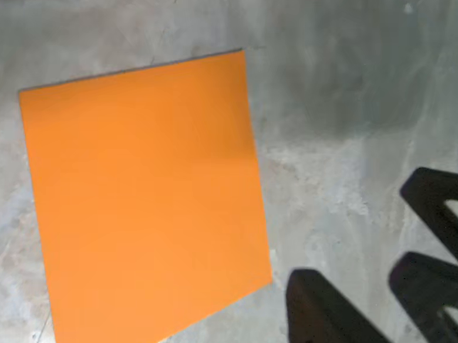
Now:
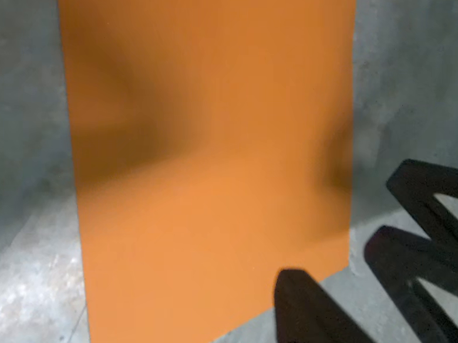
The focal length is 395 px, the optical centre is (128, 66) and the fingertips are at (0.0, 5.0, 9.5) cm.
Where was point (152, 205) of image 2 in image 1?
[97, 234]
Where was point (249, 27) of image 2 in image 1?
[159, 102]
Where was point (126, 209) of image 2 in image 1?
[77, 238]
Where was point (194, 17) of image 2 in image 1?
[117, 99]
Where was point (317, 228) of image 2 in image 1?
[239, 251]
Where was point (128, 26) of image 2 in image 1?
[68, 110]
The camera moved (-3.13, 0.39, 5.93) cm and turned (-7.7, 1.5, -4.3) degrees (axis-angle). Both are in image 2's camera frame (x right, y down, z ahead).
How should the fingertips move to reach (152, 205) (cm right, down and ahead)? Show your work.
In image 1: (97, 234)
Lens distortion: small
With the camera's turn undone = (97, 234) rotated by (7.7, -1.5, 4.3) degrees = (78, 172)
Disparity in x = 78 − 152 = -74 px
Pixels from centre = 78 − 128 = -50 px
Depth = (focal length × move right − pixels from centre × move ahead) ÷ disparity = (395 × (-3.13) − (-50) × 5.93) ÷ (-74) = (-1236.35 − (-296.5)) ÷ (-74) = -939.85 ÷ (-74) = 12.7 cm
Right of the camera ≈ 0.8 cm
Down from the camera ≈ 4.2 cm
Offset = (right, down, depth) − fingertips = (0.8, 4.2, 12.7) − (0.0, 5.0, 9.5) = (0.8, -0.8, 3.2) cm
Would the fingertips close on that exact spot? no
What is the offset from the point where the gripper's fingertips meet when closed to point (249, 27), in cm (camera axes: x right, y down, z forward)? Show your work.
In image 1: (159, 102)
Lens distortion: small
With the camera's turn undone = (159, 102) rotated by (7.7, -1.5, 4.3) degrees = (148, 51)
Disparity in x = 148 − 249 = -101 px
Pixels from centre = 148 − 128 = 20 px
Depth = (focal length × move right − pixels from centre × move ahead) ÷ disparity = (395 × (-3.13) − 20 × 5.93) ÷ (-101) = (-1236.35 − 118.6) ÷ (-101) = -1354.95 ÷ (-101) = 13.4 cm
Right of the camera = (x − centre x) × depth ÷ focal length = (249 − 128) × 13.4 ÷ 395 = 4.1 cm
Down from the camera = (y − centre y) × depth ÷ focal length = (27 − 66) × 13.4 ÷ 395 = -1.3 cm
Offset = (right, down, depth) − fingertips = (4.1, -1.3, 13.4) − (0.0, 5.0, 9.5) = (4.1, -6.3, 3.9) cm
Would the fingertips close on that exact spot? no
